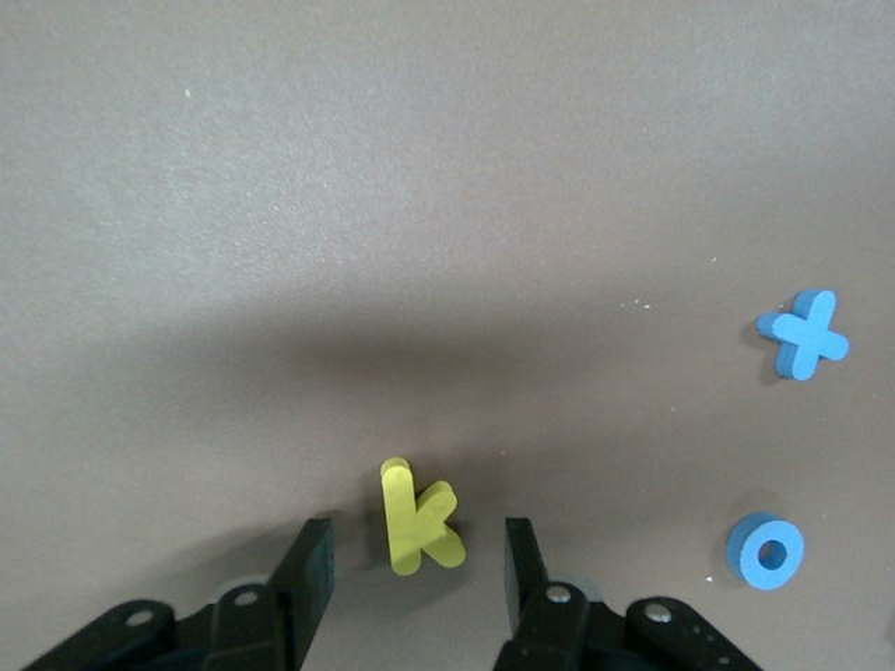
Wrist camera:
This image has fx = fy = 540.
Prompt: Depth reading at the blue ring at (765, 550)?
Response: roughly 18.7 centimeters

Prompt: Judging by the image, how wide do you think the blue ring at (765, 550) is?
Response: roughly 2.6 centimeters

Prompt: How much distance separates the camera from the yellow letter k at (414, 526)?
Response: roughly 15.5 centimeters

